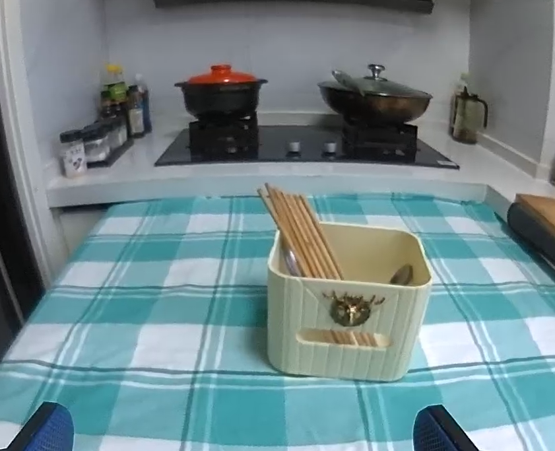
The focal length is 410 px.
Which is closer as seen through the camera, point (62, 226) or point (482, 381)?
point (482, 381)

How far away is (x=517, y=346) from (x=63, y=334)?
58.6cm

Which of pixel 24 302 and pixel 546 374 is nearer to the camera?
pixel 546 374

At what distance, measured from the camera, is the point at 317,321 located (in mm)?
377

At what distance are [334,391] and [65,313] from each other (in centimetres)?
37.1

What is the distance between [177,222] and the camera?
2.496 feet

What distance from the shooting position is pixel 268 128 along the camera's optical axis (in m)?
1.273

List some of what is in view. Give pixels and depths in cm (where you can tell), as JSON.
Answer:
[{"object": "wooden chopsticks", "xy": [301, 234], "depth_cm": 46.0}, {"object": "cream holder", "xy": [348, 304], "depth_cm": 36.2}, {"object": "spoon", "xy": [403, 275]}]

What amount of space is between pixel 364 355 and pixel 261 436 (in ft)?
0.430

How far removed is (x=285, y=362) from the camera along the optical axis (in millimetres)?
407

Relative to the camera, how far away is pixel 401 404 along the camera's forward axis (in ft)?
1.221

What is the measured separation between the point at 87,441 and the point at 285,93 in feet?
4.018

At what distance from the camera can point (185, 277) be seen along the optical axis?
58.2 cm

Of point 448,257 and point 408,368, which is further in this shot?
point 448,257

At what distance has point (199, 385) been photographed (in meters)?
0.392

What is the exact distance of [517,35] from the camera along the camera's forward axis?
3.143 ft

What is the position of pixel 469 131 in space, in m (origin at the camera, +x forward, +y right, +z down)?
(1.250, 0.647, -0.334)

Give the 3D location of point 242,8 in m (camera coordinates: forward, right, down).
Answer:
(1.199, -0.097, -0.714)
